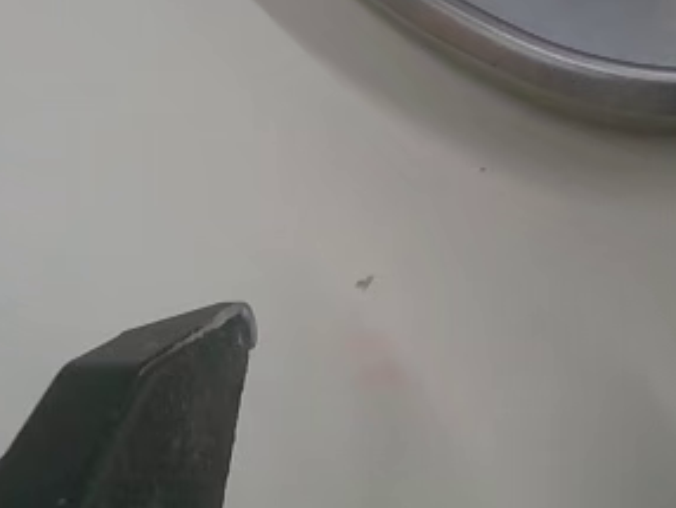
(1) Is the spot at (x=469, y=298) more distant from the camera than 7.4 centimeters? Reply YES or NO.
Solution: YES
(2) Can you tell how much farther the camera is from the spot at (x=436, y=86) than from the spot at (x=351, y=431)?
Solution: About 2.6 centimeters.
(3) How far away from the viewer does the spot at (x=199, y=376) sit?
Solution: I'd estimate 8.8 centimeters.
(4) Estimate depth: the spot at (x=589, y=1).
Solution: Looks like 15.7 centimeters.
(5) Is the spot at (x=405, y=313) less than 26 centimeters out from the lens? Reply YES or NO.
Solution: YES
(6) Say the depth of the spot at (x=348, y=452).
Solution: The spot at (x=348, y=452) sits about 12.6 centimeters away.
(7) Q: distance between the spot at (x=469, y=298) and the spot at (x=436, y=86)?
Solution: It comes to 3.9 centimeters.
